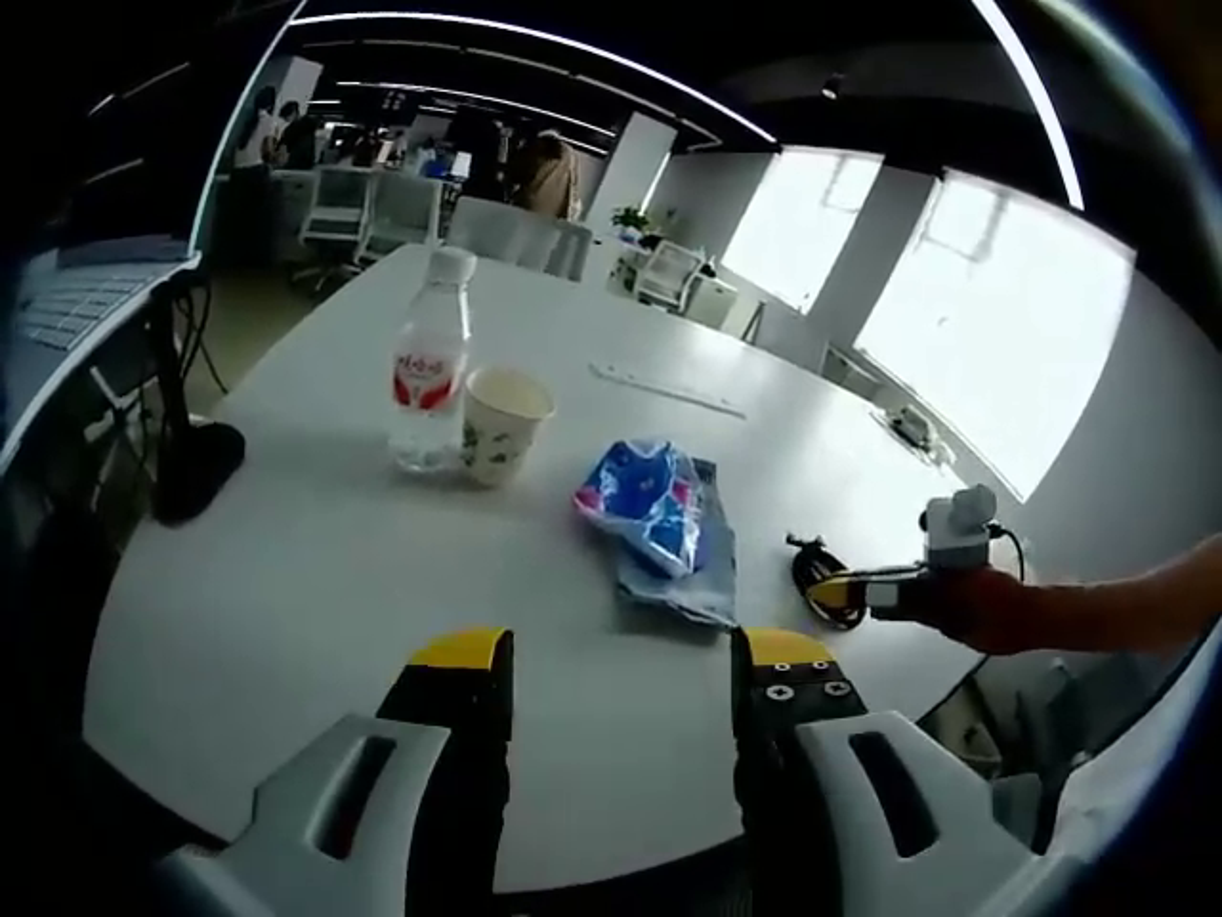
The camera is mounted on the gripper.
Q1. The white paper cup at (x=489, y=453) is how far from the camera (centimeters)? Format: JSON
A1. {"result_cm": 29.6}

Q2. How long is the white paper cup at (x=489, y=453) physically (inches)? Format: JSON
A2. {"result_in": 3.7}

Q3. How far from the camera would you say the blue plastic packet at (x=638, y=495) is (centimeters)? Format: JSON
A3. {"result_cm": 35.0}

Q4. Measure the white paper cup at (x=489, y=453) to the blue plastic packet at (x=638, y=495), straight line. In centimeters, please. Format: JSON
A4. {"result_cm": 13.2}

